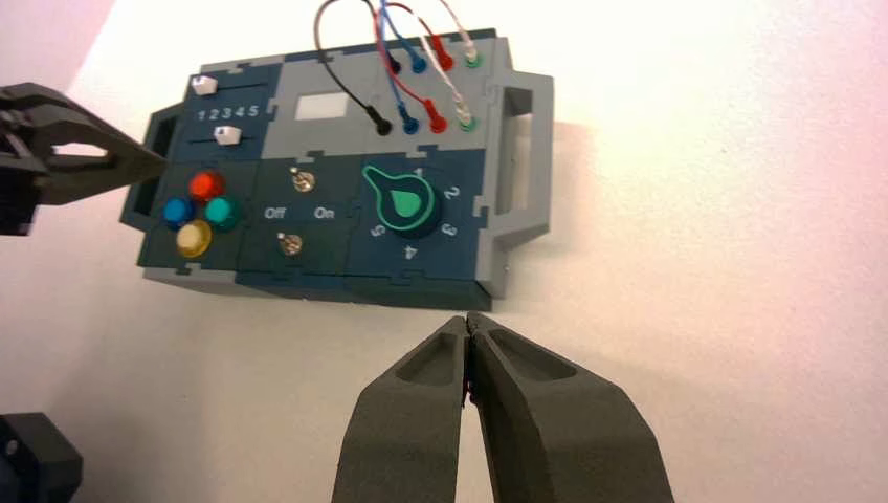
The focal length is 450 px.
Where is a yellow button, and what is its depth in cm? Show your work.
Position in the image: (195, 233)
Edge pixels: (194, 220), (194, 257)
Size in the image = 257 − 220 = 37 px
Actual size ≈ 3.1 cm
Distance from the camera = focal length × actual size / size in the image = 450 × 3.1 / 37 = 37.7 cm
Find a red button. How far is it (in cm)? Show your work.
Position in the image: (207, 182)
Edge pixels: (190, 187), (224, 187)
Size in the image = 224 − 190 = 34 px
Actual size ≈ 2.9 cm
Distance from the camera = focal length × actual size / size in the image = 450 × 2.9 / 34 = 38.4 cm
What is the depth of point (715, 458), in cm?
30.4
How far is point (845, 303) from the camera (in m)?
0.31
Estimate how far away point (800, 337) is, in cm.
31.0
